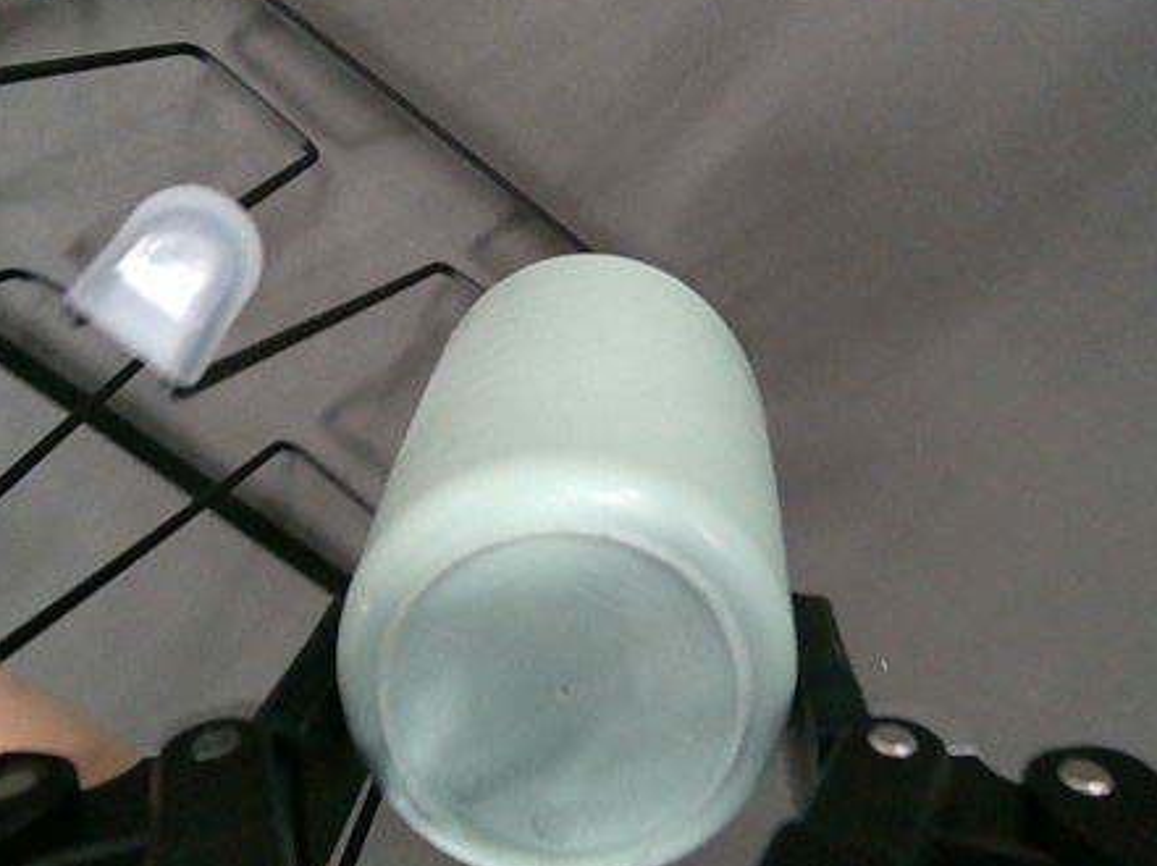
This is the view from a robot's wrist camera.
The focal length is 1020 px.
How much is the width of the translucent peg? 1.8 cm
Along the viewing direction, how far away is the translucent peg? 13.4 cm
